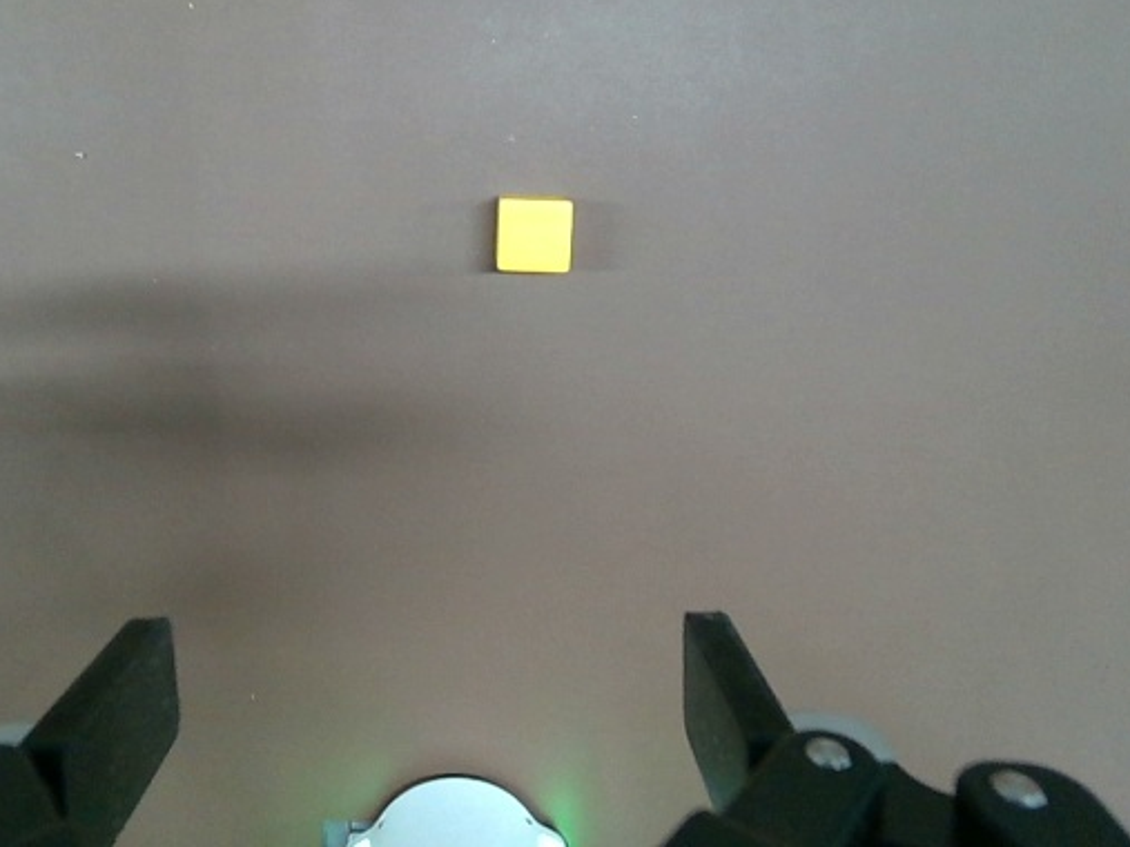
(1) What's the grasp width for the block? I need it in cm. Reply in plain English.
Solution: To fit around the block, the fingers should spread 5.5 centimeters.
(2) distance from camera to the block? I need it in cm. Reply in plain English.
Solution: The distance between the lens and the block is 60.8 centimeters.
